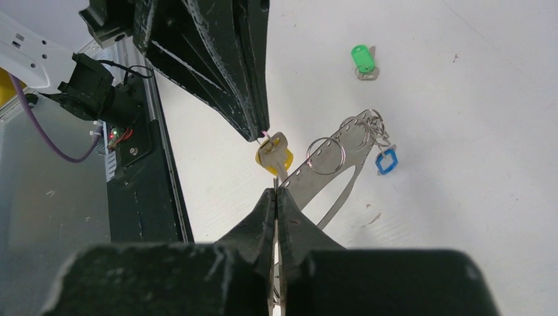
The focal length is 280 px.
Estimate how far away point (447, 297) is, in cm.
3.0
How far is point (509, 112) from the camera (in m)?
0.298
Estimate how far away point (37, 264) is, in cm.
51.9
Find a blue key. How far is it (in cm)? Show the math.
Position in the image: (386, 159)
Edges: (377, 165), (396, 156)
Size in the image = sqrt((396 - 377)^2 + (165 - 156)^2) = 21 px
Actual size ≈ 2.4 cm
Distance from the camera = focal length * actual size / size in the image = 280 * 2.4 / 21 = 32.0 cm
